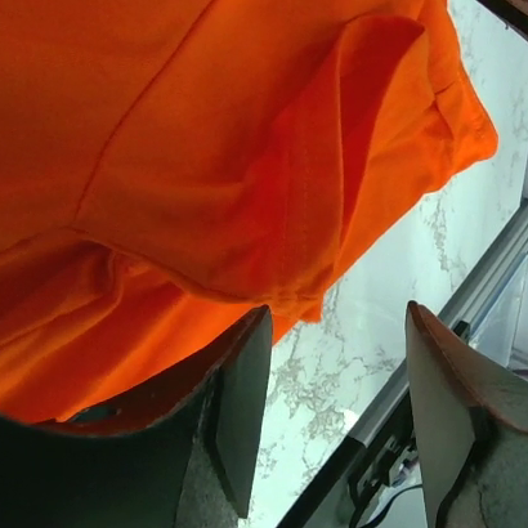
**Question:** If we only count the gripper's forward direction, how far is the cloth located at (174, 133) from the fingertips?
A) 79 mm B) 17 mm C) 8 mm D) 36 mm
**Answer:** D) 36 mm

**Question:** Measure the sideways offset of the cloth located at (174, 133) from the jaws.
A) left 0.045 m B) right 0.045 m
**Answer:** A) left 0.045 m

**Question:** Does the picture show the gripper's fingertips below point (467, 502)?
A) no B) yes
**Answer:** A) no

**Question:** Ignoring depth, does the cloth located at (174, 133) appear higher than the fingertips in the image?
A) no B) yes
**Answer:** B) yes

